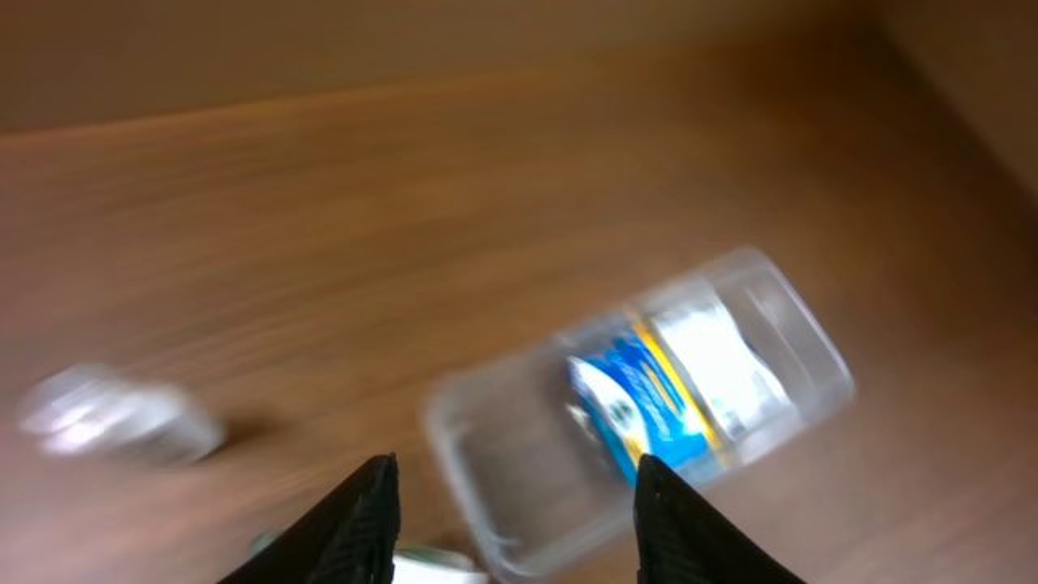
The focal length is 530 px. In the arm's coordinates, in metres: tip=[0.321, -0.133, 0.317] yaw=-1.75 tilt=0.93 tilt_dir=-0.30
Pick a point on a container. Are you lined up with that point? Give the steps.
Container: at (487, 446)
Where the gripper would land if lowered vertically: (439, 537)
Offset right in the image ≈ 0.033 m
Offset up in the image ≈ 0.068 m
Image right, in the arm's axes = (cos(yaw), sin(yaw)) = (cos(-1.75), sin(-1.75)) = (-0.178, -0.984)
Image up, in the arm's axes = (-sin(yaw), cos(yaw)) = (0.984, -0.178)
Move = offset right * image right + offset up * image up = 0.033 * (-0.178, -0.984) + 0.068 * (0.984, -0.178) = (0.061, -0.045) m
New position = tip + move = (0.321, -0.133) + (0.061, -0.045) = (0.382, -0.178) m
Length of the move = sqrt(0.061^2 + (-0.045)^2) = 0.076 m
Lined up (within 0.02 m)? 0.076 >= 0.02, so no
